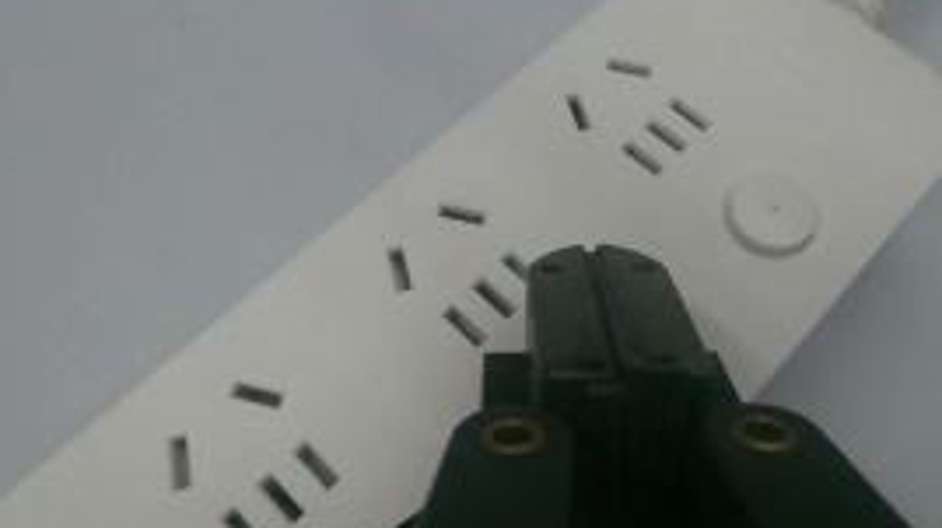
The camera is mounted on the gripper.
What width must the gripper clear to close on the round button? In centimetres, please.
1.5
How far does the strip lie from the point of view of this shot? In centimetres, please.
11.8
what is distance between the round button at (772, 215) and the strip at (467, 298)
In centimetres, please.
5.1
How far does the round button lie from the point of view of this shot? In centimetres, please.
12.3
